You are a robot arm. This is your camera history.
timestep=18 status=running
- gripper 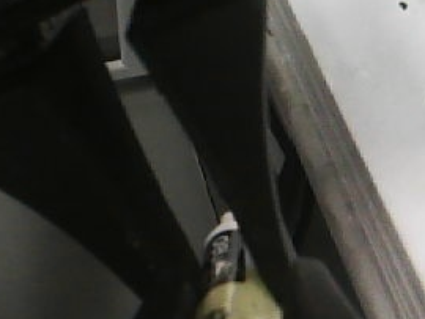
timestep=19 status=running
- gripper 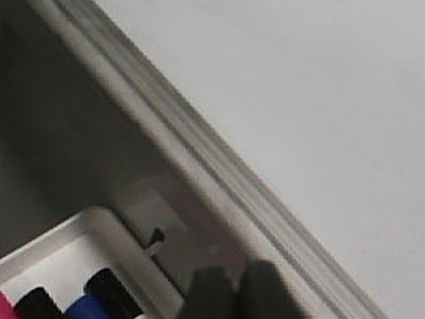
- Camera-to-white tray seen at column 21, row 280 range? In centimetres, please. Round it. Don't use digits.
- Forty centimetres
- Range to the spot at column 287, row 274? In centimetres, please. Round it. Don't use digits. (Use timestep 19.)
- Twenty-five centimetres
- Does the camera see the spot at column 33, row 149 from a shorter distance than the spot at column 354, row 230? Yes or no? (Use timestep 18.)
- Yes
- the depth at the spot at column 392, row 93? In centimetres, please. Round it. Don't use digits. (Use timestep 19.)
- Twenty-six centimetres
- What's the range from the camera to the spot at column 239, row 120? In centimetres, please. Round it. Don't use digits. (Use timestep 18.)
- Fourteen centimetres
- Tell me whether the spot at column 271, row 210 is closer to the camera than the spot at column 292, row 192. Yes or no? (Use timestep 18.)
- Yes
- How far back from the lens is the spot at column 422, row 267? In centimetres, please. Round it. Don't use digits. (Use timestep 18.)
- Twenty-four centimetres
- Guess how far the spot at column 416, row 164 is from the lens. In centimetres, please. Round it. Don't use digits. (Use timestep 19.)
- Twenty-six centimetres
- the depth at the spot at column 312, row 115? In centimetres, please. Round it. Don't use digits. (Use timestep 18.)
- Twenty-nine centimetres
